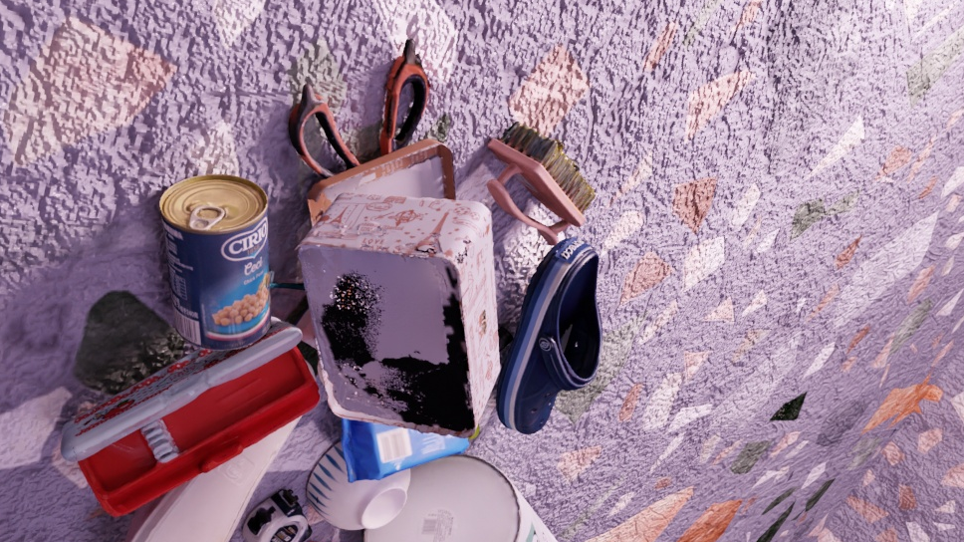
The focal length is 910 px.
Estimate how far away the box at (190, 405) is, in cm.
71.8
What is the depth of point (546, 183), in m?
0.83
